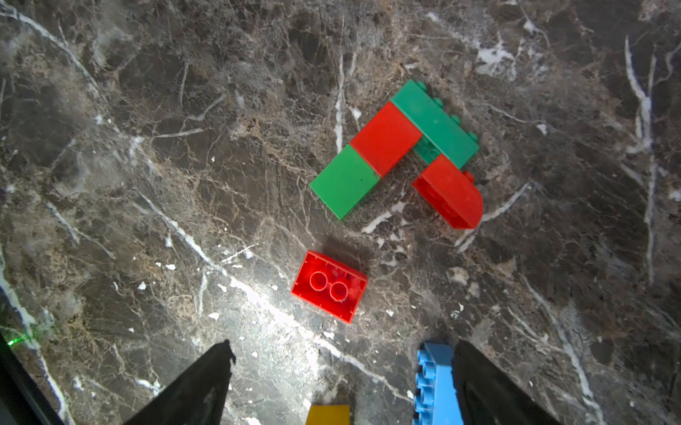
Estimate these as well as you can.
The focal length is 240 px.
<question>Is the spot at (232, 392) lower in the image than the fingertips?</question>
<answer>yes</answer>
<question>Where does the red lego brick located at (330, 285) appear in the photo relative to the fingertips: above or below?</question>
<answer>above</answer>
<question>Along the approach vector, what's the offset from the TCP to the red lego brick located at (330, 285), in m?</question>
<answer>0.074</answer>
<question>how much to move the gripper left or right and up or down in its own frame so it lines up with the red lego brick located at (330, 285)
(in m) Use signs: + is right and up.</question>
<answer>-0.006, -0.032</answer>
